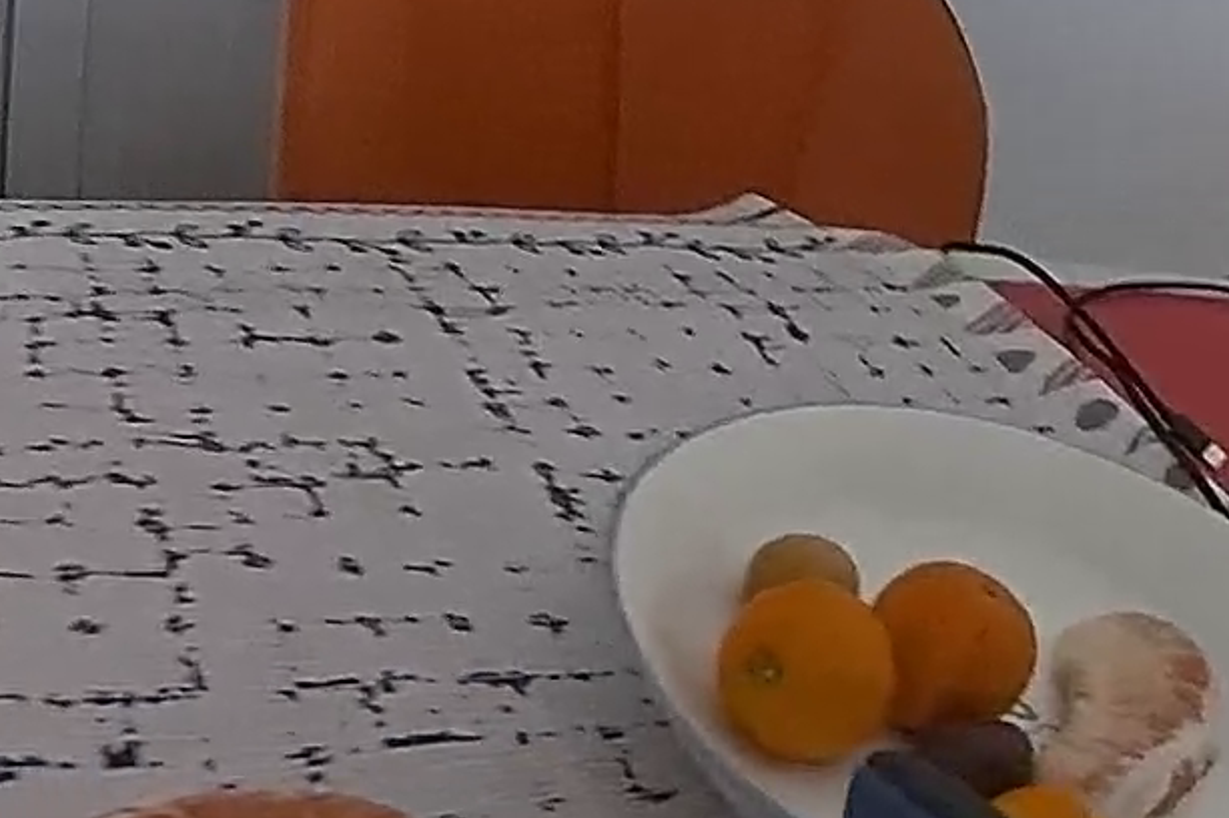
Tell me how wide the orange at (796,672) is. Measure in centimetres.
3.8
For this image, determine the depth of the orange at (796,672). Measure in centimetres.
30.0
